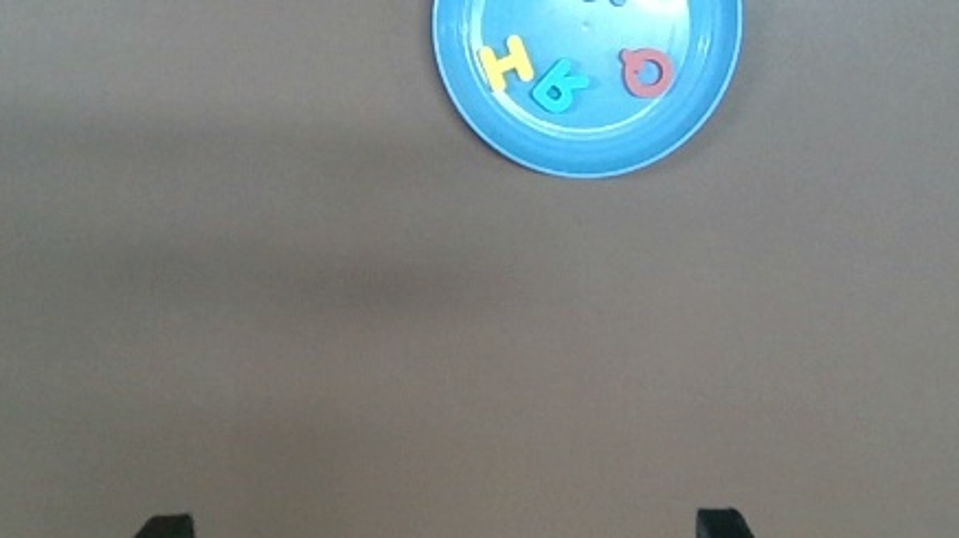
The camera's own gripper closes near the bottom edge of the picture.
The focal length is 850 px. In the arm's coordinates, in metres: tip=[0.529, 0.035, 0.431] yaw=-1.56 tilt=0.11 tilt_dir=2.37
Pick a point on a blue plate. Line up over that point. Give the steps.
Blue plate: at (584, 12)
Spot straight below the gripper: (533, 177)
Error right in the image ≈ 0.035 m
Error up in the image ≈ 0.112 m
Image right, in the arm's axes = (cos(yaw), sin(yaw)) = (cos(-1.56), sin(-1.56)) = (0.011, -1.000)
Image up, in the arm's axes = (-sin(yaw), cos(yaw)) = (1.000, 0.011)
Move = error right × image right + error up × image up = 0.035 × (0.011, -1.000) + 0.112 × (1.000, 0.011) = (0.112, -0.034) m
Target = tip + move = (0.529, 0.035) + (0.112, -0.034) = (0.641, 0.001) m
Length of the move = √(0.112² + (-0.034)²) = 0.117 m
Lined up already (within 0.02 m)? 0.117 ≥ 0.02, so no
